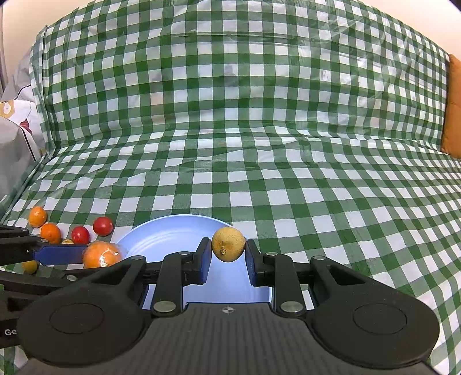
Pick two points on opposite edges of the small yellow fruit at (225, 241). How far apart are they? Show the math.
True size ~ 2.3 cm
Opposite edges: (216, 231), (240, 256)
Size in the image = sqrt((240 - 216)**2 + (256 - 231)**2) = 35 px
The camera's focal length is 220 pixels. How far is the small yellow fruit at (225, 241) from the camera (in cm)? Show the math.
Distance = focal length * true size / size in the image = 220 * 2.3 / 35 = 14.5 cm
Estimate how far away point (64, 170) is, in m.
0.402
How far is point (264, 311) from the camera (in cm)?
5.5
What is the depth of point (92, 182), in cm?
37.2
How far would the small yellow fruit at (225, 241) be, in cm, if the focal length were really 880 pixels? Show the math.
Distance = focal length * true size / size in the image = 880 * 2.3 / 35 = 57.8 cm
